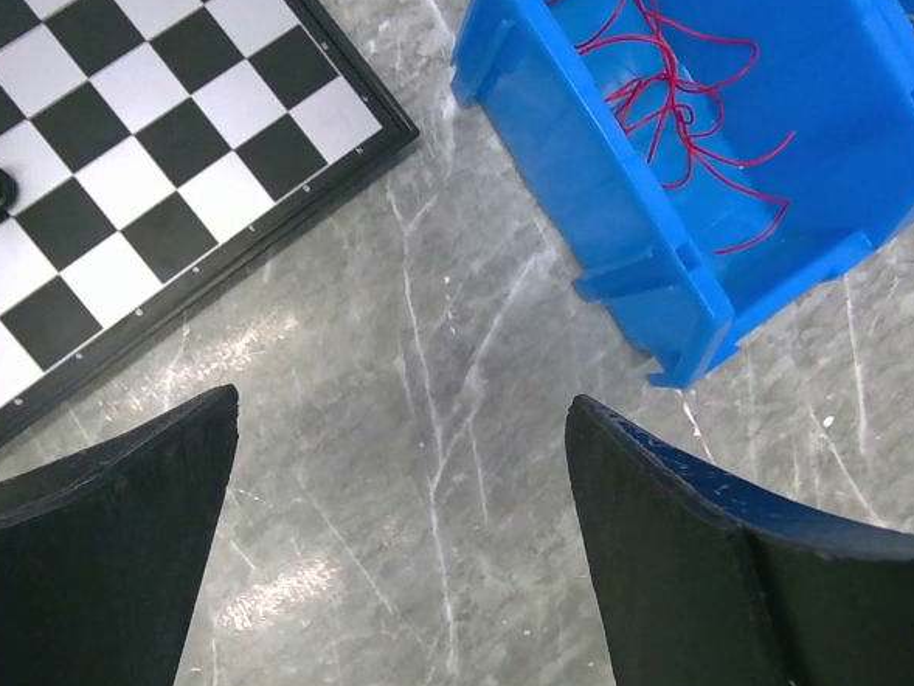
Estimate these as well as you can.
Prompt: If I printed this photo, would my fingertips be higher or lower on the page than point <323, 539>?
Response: Higher

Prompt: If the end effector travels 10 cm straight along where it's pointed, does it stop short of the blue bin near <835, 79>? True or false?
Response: True

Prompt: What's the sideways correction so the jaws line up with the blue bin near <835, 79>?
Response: Right 20.8 cm

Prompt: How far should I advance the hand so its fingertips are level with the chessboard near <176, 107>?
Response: 20.7 cm

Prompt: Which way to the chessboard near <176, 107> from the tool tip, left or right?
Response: Left

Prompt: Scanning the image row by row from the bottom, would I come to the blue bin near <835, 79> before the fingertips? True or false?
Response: False

